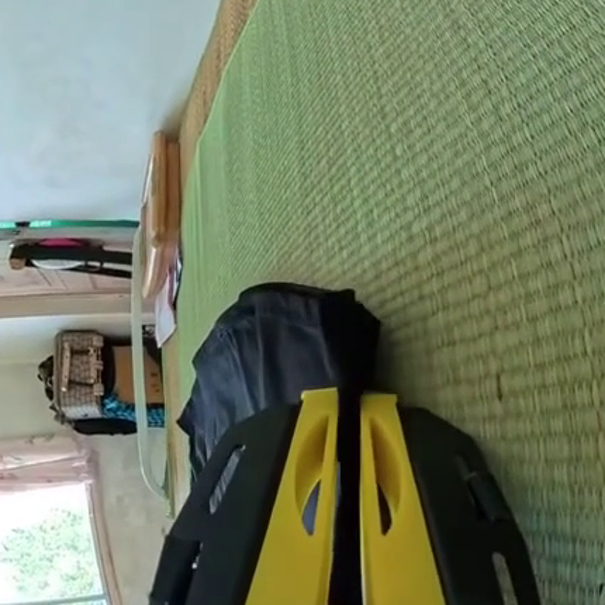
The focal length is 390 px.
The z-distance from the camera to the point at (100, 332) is 2.72m.
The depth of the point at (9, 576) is 2.44m.
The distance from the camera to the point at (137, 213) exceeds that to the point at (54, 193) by 0.22m.
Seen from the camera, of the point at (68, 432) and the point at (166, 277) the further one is the point at (68, 432).
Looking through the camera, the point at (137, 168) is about 1.33m away.
